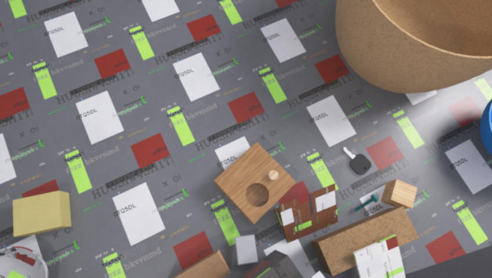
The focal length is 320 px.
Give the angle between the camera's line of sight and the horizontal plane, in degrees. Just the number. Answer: 74
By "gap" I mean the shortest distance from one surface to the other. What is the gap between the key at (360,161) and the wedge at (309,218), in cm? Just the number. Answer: 5.4
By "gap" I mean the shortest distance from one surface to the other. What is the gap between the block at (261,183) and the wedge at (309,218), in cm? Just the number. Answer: 0.4
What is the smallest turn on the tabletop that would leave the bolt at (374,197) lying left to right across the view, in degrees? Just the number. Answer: 30
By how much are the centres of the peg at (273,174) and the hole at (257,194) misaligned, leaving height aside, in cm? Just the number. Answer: 3.3
